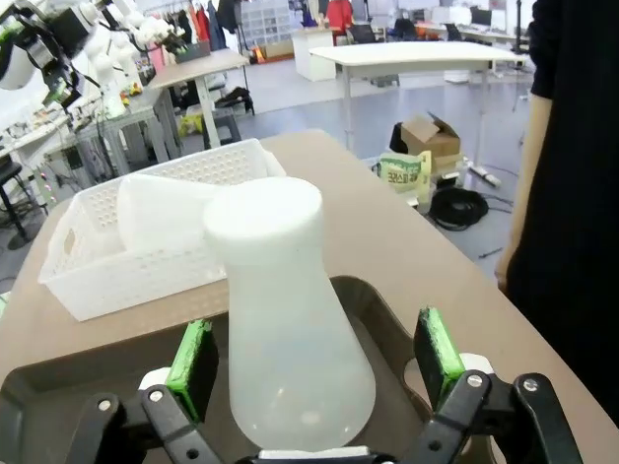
From where the camera stands, is the spot at (497, 38) or the spot at (331, 425) closer?
Pretty sure it's the spot at (331, 425).
The spot at (217, 442) is how far from the spot at (497, 38)? Measure in metres. No need to be exact.
Estimated: 6.47 m.
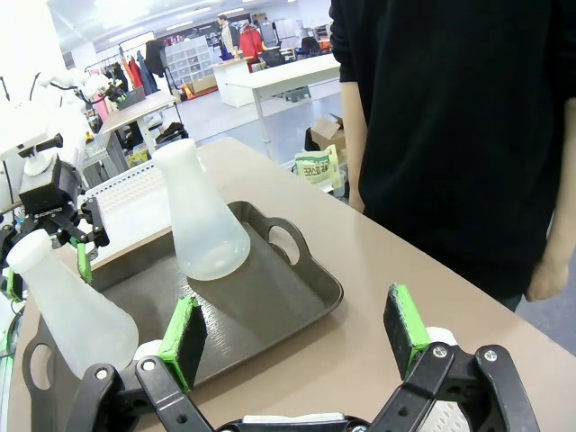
From where the camera stands, is the spot at (103, 256) or the spot at (441, 338) closer?
Pretty sure it's the spot at (441, 338).
The spot at (140, 124) is how far from the spot at (311, 337)? Measure in metres. No need to be exact.
Estimated: 2.29 m.
